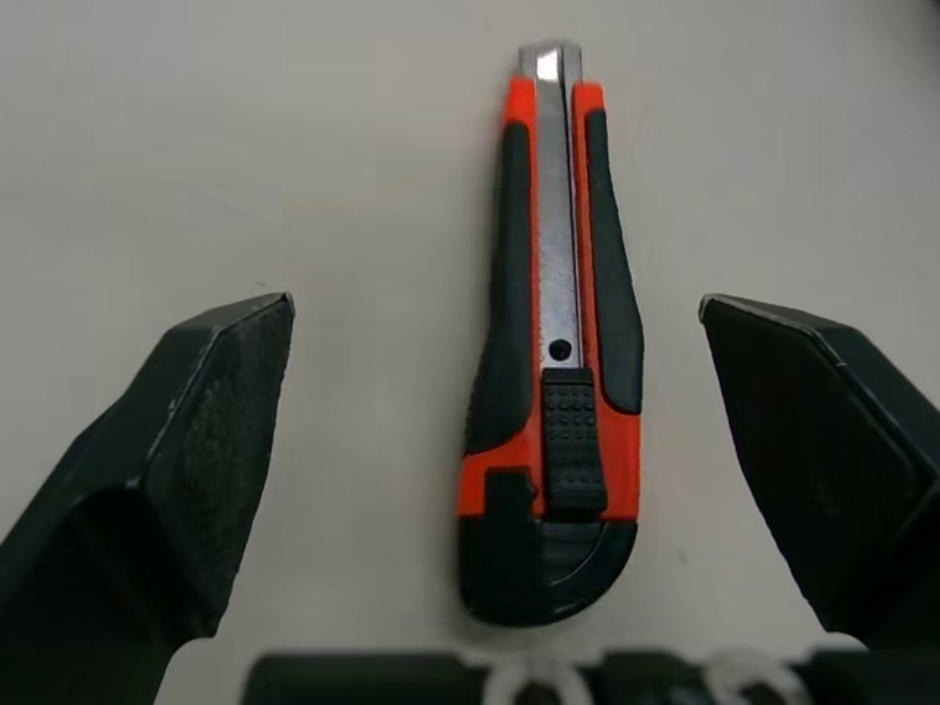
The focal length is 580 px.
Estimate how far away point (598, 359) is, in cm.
13.5
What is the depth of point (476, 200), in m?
0.17
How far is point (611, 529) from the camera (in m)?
0.12
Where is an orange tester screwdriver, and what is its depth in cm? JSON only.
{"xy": [550, 473], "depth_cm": 12.2}
